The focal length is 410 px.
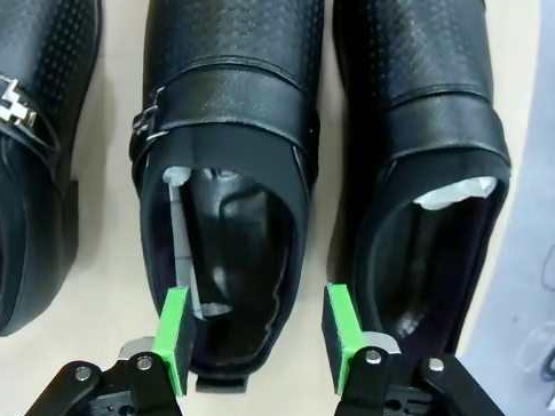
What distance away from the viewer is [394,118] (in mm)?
160

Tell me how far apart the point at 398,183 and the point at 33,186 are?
0.514 feet

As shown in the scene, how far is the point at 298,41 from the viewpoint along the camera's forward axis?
0.159 meters

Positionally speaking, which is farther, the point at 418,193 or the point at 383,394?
the point at 418,193

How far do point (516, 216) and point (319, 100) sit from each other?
1.332 meters

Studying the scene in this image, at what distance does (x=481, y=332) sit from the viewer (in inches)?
57.08

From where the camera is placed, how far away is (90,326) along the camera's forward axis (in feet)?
0.894

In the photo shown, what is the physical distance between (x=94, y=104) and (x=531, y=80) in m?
0.279

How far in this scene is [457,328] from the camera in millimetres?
190

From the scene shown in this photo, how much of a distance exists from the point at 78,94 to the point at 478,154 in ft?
0.631

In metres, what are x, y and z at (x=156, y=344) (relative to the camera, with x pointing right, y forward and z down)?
(-0.033, 0.107, 0.038)

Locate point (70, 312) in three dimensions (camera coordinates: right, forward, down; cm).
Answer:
(-14.8, 26.7, 7.7)

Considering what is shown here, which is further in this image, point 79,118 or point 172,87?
point 79,118

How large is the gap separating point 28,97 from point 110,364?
21.5 centimetres

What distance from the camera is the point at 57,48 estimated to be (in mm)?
169

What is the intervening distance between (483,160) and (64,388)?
0.156 m

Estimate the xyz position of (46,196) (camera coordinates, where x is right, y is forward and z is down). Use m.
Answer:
(-0.109, 0.176, -0.005)

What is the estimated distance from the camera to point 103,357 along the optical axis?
0.930ft

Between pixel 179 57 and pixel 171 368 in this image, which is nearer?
pixel 171 368

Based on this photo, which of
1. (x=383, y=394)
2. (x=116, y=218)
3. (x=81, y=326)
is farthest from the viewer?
(x=81, y=326)

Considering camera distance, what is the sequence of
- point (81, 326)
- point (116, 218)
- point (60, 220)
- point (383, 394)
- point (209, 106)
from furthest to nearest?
point (81, 326), point (116, 218), point (60, 220), point (209, 106), point (383, 394)

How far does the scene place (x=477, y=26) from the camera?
17.5 centimetres

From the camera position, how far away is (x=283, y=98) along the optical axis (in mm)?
148
